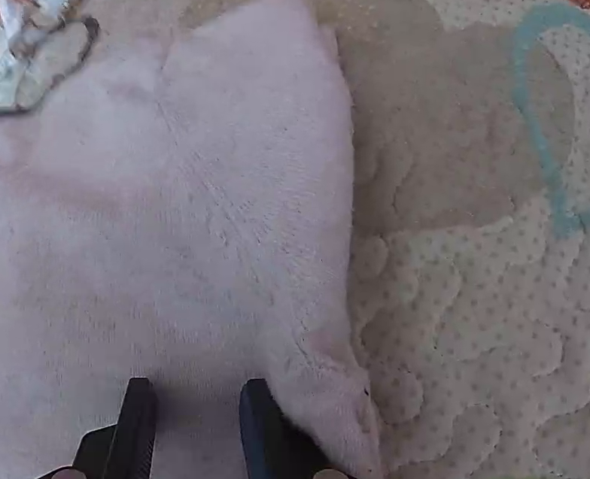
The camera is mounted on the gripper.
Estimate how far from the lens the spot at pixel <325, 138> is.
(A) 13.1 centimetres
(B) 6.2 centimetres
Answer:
(A)
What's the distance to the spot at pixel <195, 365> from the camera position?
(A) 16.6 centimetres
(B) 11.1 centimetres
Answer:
(B)
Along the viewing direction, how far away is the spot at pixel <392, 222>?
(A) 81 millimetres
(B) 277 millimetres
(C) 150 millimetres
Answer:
(C)
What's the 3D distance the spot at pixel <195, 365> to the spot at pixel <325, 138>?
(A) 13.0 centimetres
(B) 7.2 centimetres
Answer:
(B)
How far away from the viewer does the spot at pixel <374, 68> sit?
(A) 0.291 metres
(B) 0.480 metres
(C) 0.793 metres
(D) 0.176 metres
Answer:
(D)
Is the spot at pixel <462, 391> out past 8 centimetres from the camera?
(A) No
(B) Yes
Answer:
(B)
